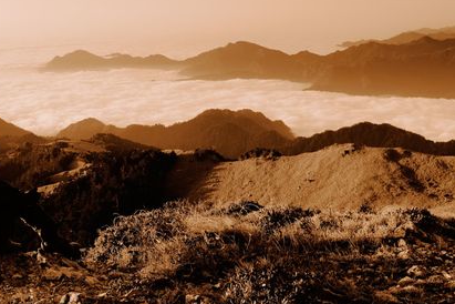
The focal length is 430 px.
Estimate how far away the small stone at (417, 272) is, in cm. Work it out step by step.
Endpoints: (406, 271), (426, 271)
Physical size ≈ 21.3 cm
Size in the image = 426 − 406 = 20 px
Depth = focal length × physical size ÷ size in the image = 430 × 21.3 ÷ 20 = 457.9 cm
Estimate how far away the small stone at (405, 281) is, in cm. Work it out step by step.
Endpoints: (397, 283), (414, 279)
Physical size ≈ 18.1 cm
Size in the image = √((414 − 397)² + (283 − 279)²) = 17 px
Depth = focal length × physical size ÷ size in the image = 430 × 18.1 ÷ 17 = 457.8 cm
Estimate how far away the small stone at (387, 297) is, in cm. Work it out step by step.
Endpoints: (374, 294), (398, 300)
Physical size ≈ 23.3 cm
Size in the image = √((398 − 374)² + (300 − 294)²) = 25 px
Depth = focal length × physical size ÷ size in the image = 430 × 23.3 ÷ 25 = 400.8 cm
